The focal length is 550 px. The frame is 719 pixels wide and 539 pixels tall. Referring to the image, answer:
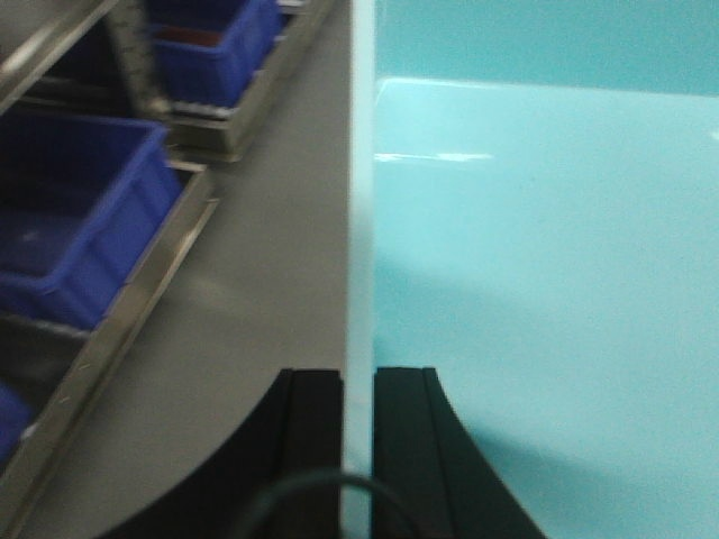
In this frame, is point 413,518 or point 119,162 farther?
point 119,162

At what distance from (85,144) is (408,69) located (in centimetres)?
125.4

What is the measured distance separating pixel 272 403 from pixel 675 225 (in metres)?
0.181

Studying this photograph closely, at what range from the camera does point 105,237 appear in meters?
1.035

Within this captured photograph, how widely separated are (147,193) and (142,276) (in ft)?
0.551

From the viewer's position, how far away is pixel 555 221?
21.0 centimetres

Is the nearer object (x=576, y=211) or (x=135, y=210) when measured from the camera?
(x=576, y=211)

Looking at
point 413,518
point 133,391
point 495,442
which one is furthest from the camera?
point 133,391

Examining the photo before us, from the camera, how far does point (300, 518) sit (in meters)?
0.075

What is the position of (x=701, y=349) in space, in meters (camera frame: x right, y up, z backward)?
(0.130, -0.038, -0.204)

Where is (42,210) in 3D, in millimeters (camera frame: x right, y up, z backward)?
(-734, 83, -1367)

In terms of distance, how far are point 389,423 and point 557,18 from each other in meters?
0.183

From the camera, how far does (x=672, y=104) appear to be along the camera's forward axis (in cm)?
21.9

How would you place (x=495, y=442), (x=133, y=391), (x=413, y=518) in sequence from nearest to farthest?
(x=413, y=518) → (x=495, y=442) → (x=133, y=391)

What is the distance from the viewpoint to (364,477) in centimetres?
8.5

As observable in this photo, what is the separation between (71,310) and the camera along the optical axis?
3.411 ft

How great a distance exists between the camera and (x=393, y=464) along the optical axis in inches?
3.20

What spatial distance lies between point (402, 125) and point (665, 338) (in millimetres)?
128

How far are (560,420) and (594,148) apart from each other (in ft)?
0.328

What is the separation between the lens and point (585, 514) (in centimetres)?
17.2

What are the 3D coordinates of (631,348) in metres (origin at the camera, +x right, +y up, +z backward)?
(0.104, -0.038, -0.202)

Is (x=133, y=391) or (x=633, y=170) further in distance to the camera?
(x=133, y=391)

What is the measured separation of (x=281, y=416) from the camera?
0.298 ft
